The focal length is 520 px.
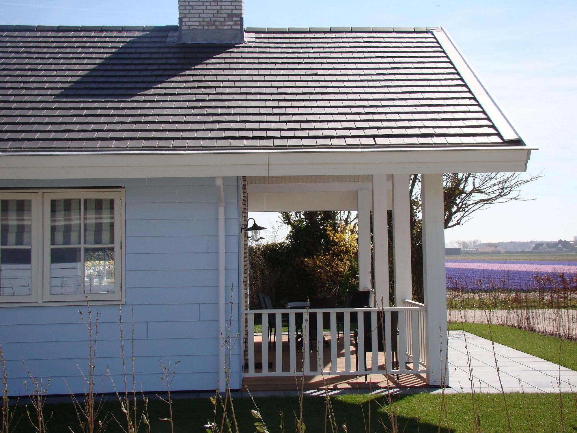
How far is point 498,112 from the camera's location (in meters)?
6.58

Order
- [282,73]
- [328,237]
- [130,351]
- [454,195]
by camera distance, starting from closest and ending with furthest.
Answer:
[130,351] < [282,73] < [454,195] < [328,237]

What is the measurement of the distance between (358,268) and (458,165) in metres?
5.34

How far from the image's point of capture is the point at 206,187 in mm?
6219

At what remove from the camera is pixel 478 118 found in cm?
646

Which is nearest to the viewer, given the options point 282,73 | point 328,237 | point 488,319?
point 488,319

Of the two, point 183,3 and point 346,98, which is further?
point 183,3

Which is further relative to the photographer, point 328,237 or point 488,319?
point 328,237

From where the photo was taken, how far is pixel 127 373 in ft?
19.8

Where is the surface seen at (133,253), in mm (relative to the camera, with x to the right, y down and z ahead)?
(-1804, 427, 6098)

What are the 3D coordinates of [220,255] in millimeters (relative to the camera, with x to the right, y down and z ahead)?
(-791, 447, 6055)

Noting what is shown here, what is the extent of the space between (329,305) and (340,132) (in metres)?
3.30

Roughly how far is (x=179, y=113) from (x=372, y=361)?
12.5 feet

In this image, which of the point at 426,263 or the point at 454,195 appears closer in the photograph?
the point at 426,263

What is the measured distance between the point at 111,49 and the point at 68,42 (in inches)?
32.7

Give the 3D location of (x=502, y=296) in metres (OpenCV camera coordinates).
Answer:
(6.66, 2.48, 16.33)

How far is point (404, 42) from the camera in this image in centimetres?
883

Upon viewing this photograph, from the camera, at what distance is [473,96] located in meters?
7.03

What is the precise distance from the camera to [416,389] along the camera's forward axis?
614cm

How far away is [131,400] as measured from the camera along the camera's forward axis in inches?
225

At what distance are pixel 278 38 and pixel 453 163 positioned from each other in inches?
179

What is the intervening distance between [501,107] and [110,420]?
229 inches

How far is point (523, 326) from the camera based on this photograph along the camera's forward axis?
11383 millimetres
